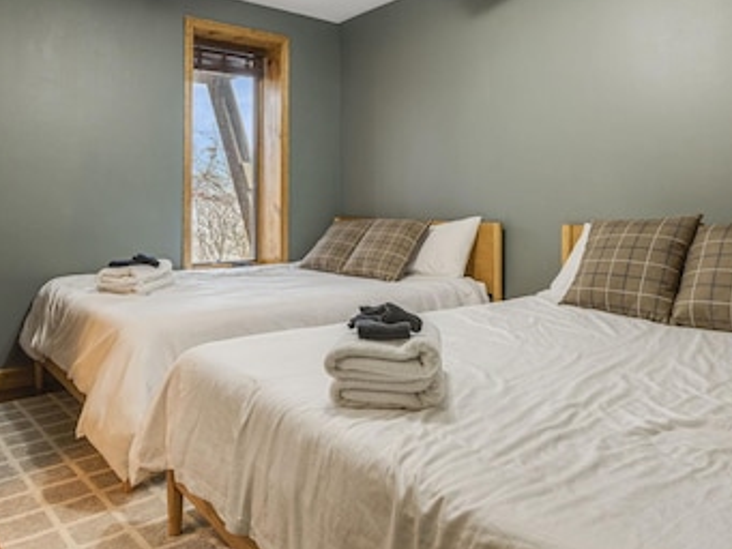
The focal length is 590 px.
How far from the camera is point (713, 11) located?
2531 mm

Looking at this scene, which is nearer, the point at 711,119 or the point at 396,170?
the point at 711,119

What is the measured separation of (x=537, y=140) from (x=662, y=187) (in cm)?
73

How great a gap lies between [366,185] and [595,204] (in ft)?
6.14

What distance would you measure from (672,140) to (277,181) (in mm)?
2642

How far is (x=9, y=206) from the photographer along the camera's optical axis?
3260 millimetres

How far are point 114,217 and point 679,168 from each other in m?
3.14

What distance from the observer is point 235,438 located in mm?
1464

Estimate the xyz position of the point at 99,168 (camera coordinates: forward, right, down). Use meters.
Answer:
(3.53, -1.64, -0.66)

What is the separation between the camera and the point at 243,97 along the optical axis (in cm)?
433

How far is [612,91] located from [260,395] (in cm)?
242

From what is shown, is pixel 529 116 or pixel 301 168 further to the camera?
pixel 301 168

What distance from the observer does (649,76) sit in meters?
2.77

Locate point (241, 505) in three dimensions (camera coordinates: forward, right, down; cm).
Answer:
(143, -30, 54)

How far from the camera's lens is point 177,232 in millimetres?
3860

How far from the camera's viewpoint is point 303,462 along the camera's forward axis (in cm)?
123

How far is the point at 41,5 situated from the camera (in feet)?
10.6

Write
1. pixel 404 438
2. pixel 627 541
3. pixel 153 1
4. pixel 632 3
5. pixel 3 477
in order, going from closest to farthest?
pixel 627 541
pixel 404 438
pixel 3 477
pixel 632 3
pixel 153 1

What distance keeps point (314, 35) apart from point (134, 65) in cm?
145

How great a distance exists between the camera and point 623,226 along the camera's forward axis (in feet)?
8.38

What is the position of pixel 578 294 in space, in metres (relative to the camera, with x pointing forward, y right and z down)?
(2.47, 0.88, 0.08)

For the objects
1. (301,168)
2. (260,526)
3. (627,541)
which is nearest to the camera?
(627,541)

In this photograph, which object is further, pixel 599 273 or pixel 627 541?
pixel 599 273
